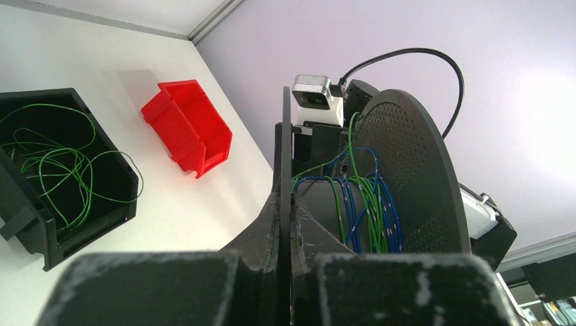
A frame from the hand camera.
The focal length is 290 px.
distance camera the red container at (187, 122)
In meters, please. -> Roughly 0.529 m.
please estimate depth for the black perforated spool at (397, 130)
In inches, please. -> Roughly 6.5 in.
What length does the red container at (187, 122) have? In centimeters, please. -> Roughly 19.1 cm.
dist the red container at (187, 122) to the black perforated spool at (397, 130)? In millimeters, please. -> Roughly 444 mm.
